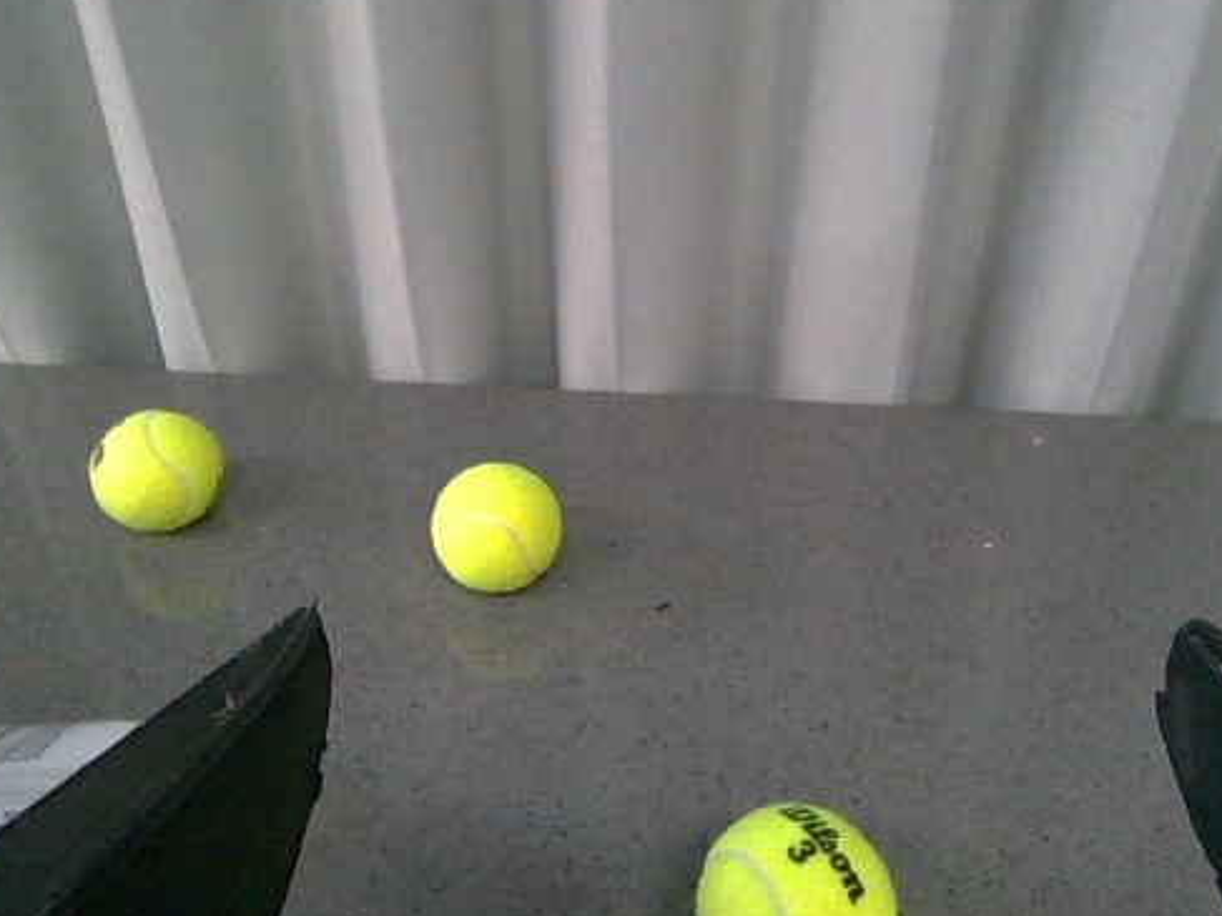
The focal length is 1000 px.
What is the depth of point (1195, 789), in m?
0.094
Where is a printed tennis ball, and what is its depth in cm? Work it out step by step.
Pixel: (794, 889)
Opposite edges: (696, 905), (894, 905)
Size in pixels = 894 - 696 = 198 px
Real size ~ 6.4 cm
Distance from the camera = focal length * real size / size in pixels = 1000 * 6.4 / 198 = 32.3 cm
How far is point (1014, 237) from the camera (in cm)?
68.0
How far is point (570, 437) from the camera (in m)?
0.673
